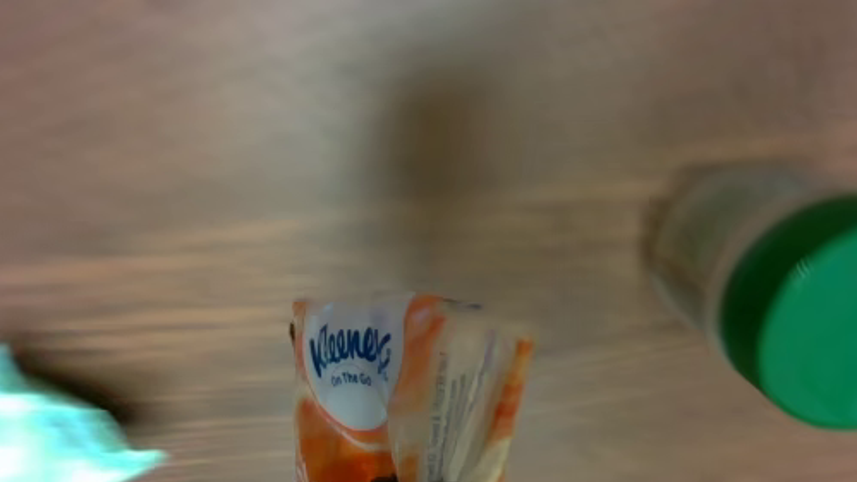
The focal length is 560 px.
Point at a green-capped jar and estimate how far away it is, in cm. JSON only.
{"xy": [820, 275], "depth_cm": 14.4}
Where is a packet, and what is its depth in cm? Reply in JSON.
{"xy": [413, 366], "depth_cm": 9.0}
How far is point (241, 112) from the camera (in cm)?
20.4
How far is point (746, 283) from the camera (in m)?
0.160
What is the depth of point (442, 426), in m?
0.088
